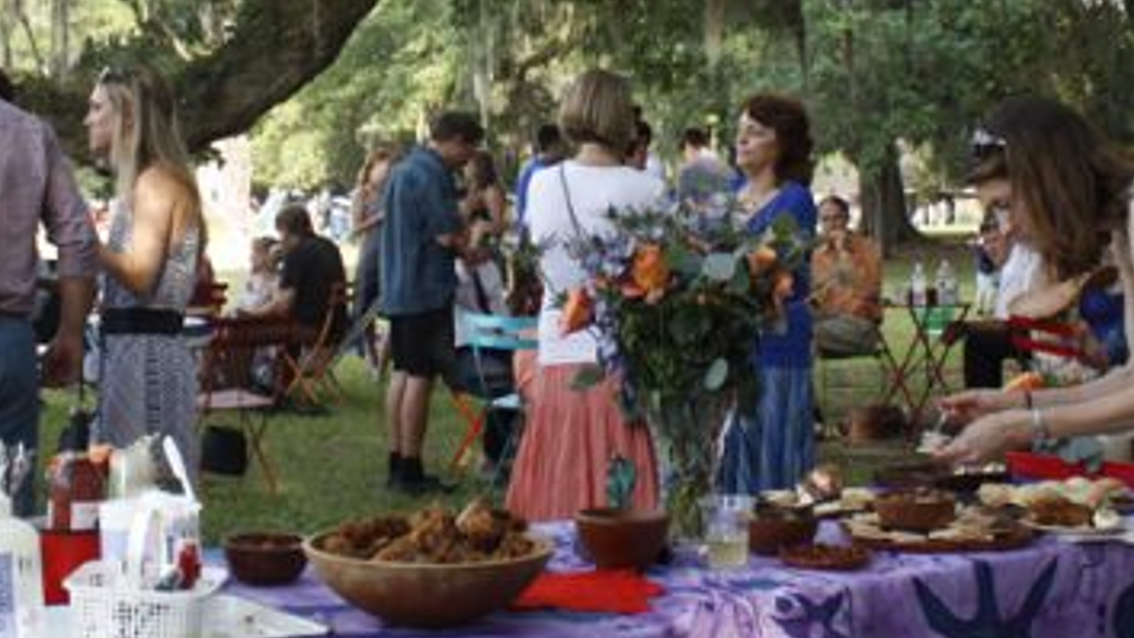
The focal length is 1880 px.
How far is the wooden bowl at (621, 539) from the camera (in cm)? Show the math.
Edges: (575, 535), (668, 544)
Actual size ≈ 15.2 cm
Size in the image = √((668 − 575)² + (544 − 535)²) = 93 px
Depth = focal length × actual size / size in the image = 1880 × 15.2 / 93 = 307.3 cm
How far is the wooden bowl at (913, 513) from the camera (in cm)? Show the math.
Edges: (871, 508), (954, 508)
Actual size ≈ 14.8 cm
Size in the image = 954 − 871 = 83 px
Depth = focal length × actual size / size in the image = 1880 × 14.8 / 83 = 335.2 cm
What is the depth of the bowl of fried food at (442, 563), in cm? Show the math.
Edges: (322, 584), (546, 545)
Actual size ≈ 32.1 cm
Size in the image = √((546 − 322)² + (584 − 545)²) = 227 px
Depth = focal length × actual size / size in the image = 1880 × 32.1 / 227 = 265.9 cm
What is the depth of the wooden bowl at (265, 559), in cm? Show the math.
Edges: (224, 559), (307, 559)
Actual size ≈ 12.7 cm
Size in the image = 307 − 224 = 83 px
Depth = focal length × actual size / size in the image = 1880 × 12.7 / 83 = 287.7 cm
